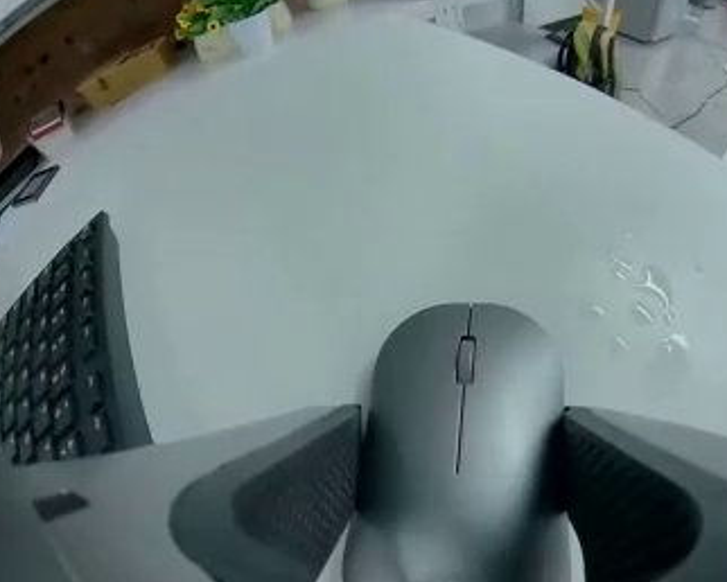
**How much farther than the surface at column 658, row 292 is the surface at column 669, row 107 from the camera? Give it in centimeters. Digits only.**
97.3

**How much farther than the surface at column 635, row 296 is the surface at column 714, row 12 from the camera? Give it in centimeters. Digits only.**
134.5

**How much farther than the surface at column 606, row 373 is the surface at column 601, row 80 from the camera? Give it in centimeters. Digits only.**
87.7

**camera to the surface at column 547, row 25 distance pls
Give it in centimeters. Digits only.**
156.6

**Work out how far the surface at column 669, row 107 is from the surface at column 635, row 296. Give it in centimeters. Digits only.**
190.9

**Judging from the image, how far is the surface at column 547, row 25 from the surface at column 714, row 12? Give it in centimeters. Digits only.**
235.5

